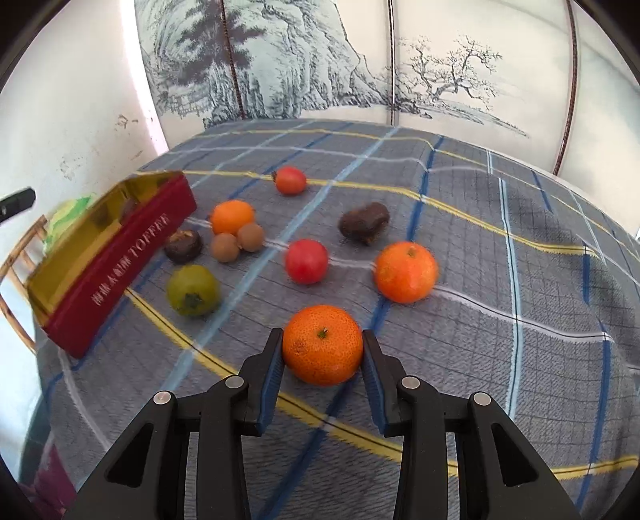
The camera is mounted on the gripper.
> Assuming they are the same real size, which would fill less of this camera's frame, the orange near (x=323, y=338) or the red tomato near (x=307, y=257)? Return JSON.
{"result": "the red tomato"}
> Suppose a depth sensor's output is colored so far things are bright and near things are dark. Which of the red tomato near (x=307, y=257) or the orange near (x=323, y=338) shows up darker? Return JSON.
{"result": "the orange"}
